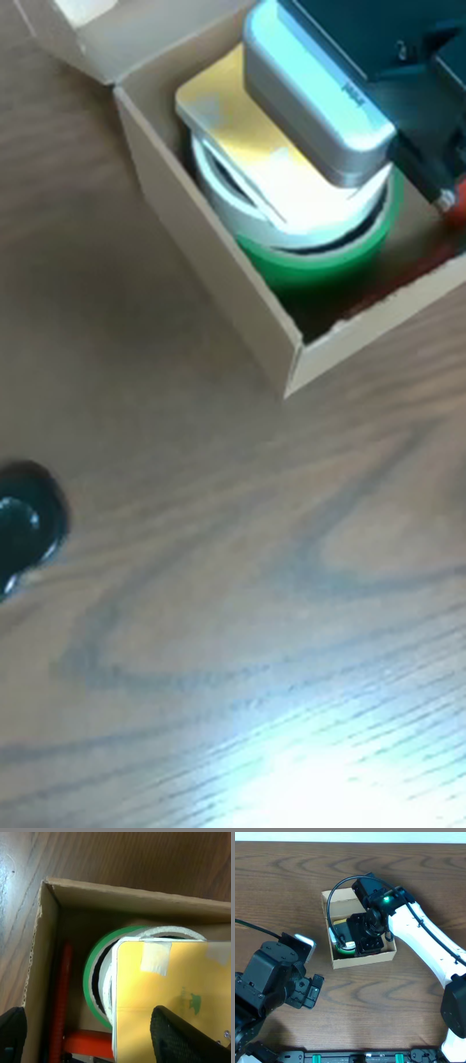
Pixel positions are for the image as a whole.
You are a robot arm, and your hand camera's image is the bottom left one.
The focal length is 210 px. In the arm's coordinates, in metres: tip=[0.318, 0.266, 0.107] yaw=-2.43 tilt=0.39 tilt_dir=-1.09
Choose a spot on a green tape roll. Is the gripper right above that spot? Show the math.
Green tape roll: pixel (96, 966)
Spot straight below the gripper: (77, 975)
Error right in the image ≈ 0.011 m
Error up in the image ≈ 0.018 m
Image right, in the arm's axes = (cos(yaw), sin(yaw)) = (cos(-2.43), sin(-2.43)) = (-0.757, -0.653)
Image up, in the arm's axes = (-sin(yaw), cos(yaw)) = (0.653, -0.757)
Move = error right · image right + error up · image up = 0.011 · (-0.757, -0.653) + 0.018 · (0.653, -0.757) = (0.003, -0.021) m
Target = tip + move = (0.318, 0.266) + (0.003, -0.021) = (0.321, 0.245) m
Distance to move = √(0.003² + (-0.021)²) = 0.021 m
Lined up (within 0.02 m)? 0.021 ≥ 0.02, so no
